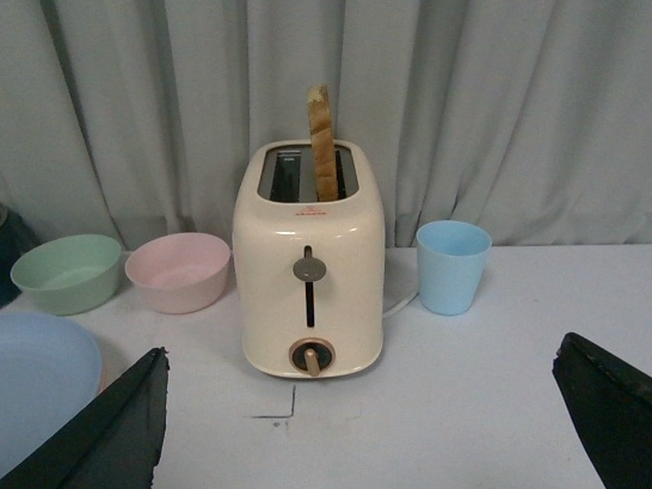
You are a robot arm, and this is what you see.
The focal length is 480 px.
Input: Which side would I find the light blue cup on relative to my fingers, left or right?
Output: right
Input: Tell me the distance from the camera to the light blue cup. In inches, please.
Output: 18.8
